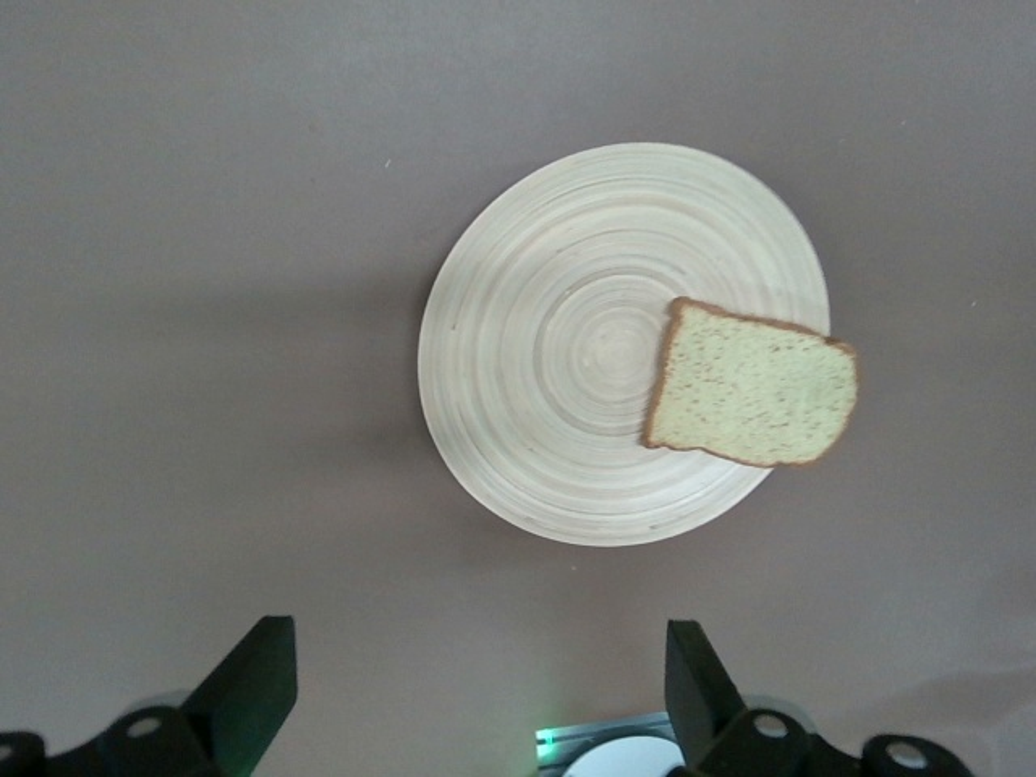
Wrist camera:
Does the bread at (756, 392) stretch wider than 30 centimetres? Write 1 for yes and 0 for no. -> 0
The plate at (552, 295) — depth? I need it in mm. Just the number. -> 446
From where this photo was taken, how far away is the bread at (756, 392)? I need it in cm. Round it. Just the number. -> 46
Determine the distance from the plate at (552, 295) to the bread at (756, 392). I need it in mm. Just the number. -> 165
